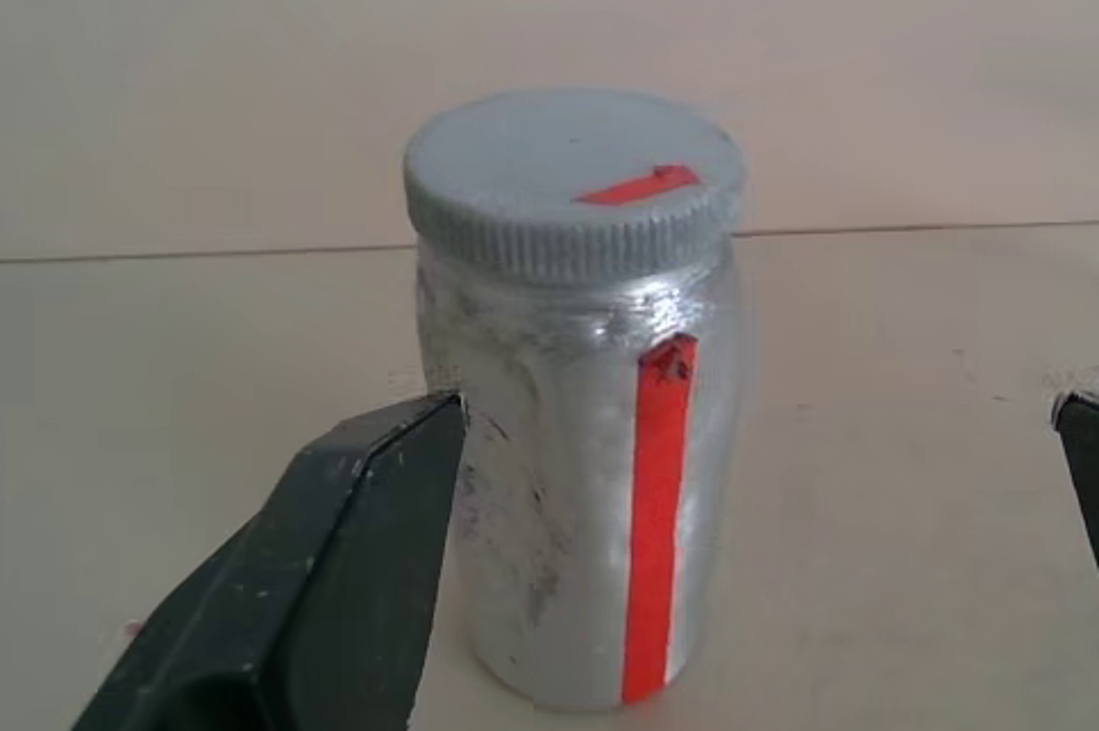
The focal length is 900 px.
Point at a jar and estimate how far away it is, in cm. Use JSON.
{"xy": [577, 421], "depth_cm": 14.1}
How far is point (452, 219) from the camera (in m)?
0.126
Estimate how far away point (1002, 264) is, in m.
0.321
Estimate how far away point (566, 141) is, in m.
0.139
